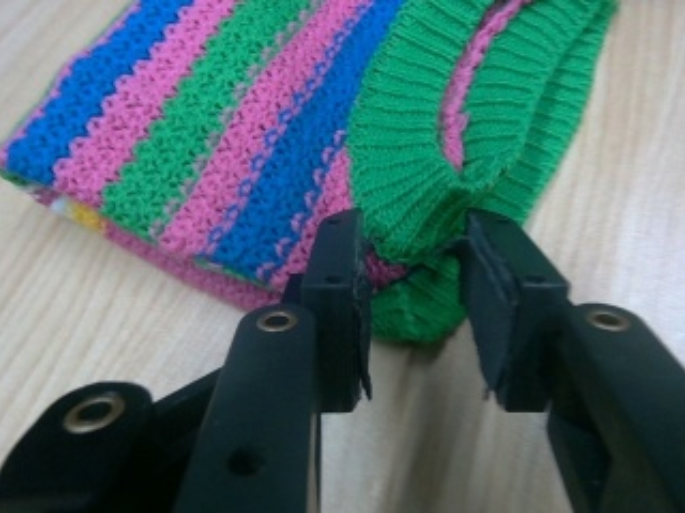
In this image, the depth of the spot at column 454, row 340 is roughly 96 millimetres.
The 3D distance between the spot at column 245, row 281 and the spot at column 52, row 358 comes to 61 millimetres.
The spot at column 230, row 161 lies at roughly 115 millimetres from the camera.
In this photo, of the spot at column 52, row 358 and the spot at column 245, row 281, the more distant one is the spot at column 52, row 358.
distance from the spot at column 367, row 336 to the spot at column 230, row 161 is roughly 56 millimetres
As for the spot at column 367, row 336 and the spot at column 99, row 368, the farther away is the spot at column 99, row 368.
